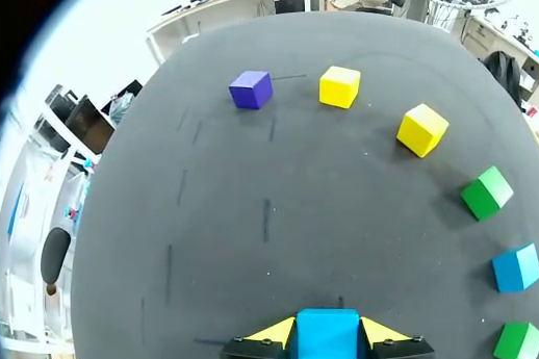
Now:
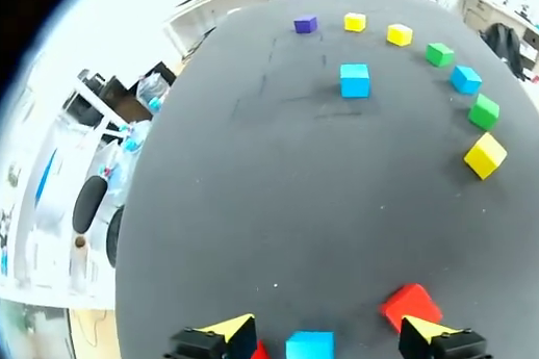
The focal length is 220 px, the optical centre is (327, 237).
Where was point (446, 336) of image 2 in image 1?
on the gripper
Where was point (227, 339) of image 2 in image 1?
on the gripper
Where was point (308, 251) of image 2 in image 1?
out of view
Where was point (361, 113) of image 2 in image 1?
out of view
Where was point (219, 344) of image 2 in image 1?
on the gripper
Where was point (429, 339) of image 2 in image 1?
on the gripper
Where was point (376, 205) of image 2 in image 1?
out of view
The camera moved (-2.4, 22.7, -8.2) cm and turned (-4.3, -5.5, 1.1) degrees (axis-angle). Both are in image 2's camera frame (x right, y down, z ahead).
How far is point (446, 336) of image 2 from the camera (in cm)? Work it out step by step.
Match in image 1: it moves with the camera, so can't triangulate
Depth by eye ≈ 7.2 cm
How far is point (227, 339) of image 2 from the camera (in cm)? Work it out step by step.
Match in image 1: it moves with the camera, so can't triangulate
Depth by eye ≈ 7.6 cm
